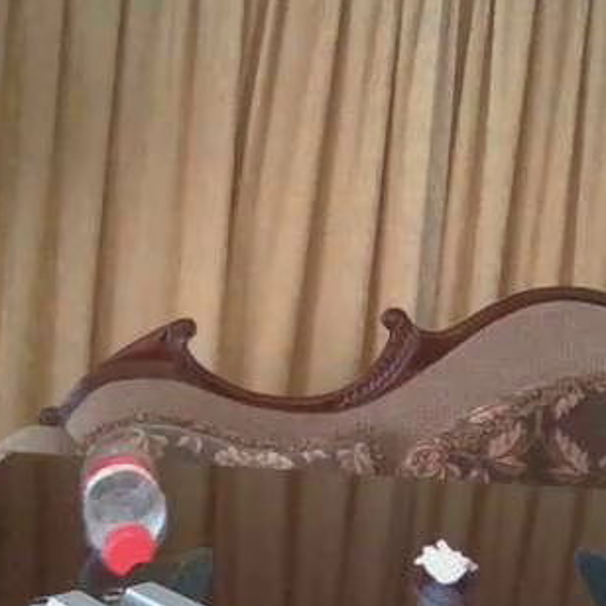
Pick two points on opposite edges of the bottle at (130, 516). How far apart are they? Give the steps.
Real size ≈ 6.1 cm
Edge pixels: (83, 516), (168, 516)
Size in the image = 168 - 83 = 85 px
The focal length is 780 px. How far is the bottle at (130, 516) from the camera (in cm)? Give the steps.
Distance from the camera = focal length * real size / size in the image = 780 * 6.1 / 85 = 56.0 cm
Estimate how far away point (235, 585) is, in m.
0.566
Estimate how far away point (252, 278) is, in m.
2.549
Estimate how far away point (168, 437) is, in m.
1.769
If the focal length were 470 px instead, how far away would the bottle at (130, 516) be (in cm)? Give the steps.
Distance from the camera = focal length * real size / size in the image = 470 * 6.1 / 85 = 33.7 cm
